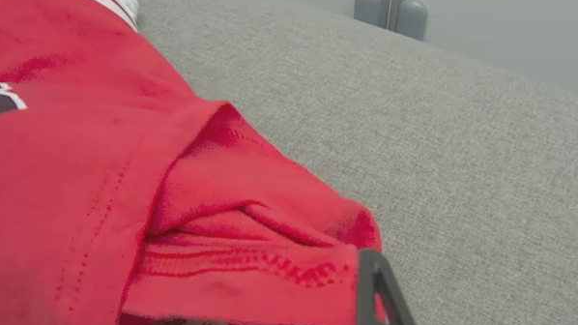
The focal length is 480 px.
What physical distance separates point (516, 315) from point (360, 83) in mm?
177

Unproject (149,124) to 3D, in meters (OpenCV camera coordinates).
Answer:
(-0.043, -0.011, 0.157)

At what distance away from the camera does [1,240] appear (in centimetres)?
13.4

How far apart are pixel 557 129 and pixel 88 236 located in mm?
273

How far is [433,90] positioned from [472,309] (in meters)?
0.163

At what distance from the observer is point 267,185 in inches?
5.61

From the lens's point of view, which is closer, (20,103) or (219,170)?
(219,170)

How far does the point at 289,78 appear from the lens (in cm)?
31.5

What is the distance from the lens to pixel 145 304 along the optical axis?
0.115 metres

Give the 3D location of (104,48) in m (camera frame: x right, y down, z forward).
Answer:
(-0.100, -0.061, 0.282)

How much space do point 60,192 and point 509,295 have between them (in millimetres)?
178

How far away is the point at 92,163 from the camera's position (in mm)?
143

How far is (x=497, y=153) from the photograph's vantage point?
26.5 centimetres

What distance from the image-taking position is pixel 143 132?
153mm

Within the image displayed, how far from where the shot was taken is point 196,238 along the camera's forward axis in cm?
13.0

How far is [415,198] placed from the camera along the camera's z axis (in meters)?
0.238

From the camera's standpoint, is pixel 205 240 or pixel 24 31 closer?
pixel 205 240

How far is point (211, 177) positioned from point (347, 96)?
0.178m

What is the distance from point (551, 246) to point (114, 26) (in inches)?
10.35

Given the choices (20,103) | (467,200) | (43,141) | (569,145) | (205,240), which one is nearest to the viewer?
(205,240)

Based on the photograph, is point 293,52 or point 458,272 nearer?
point 458,272

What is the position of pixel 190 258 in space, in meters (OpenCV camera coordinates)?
(-0.024, 0.024, 0.119)

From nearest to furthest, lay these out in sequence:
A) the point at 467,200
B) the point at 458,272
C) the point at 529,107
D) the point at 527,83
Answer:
1. the point at 458,272
2. the point at 467,200
3. the point at 529,107
4. the point at 527,83
